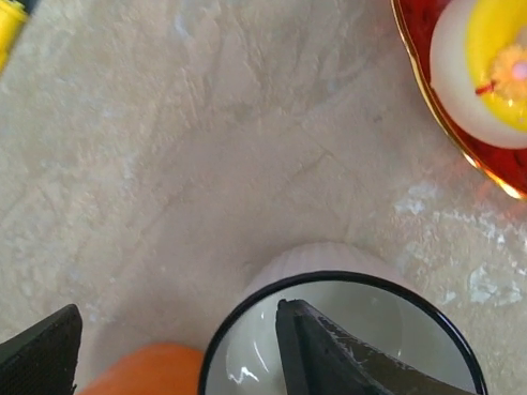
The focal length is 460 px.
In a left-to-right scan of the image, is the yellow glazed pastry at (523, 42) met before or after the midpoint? After
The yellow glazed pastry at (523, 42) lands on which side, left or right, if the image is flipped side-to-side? Left
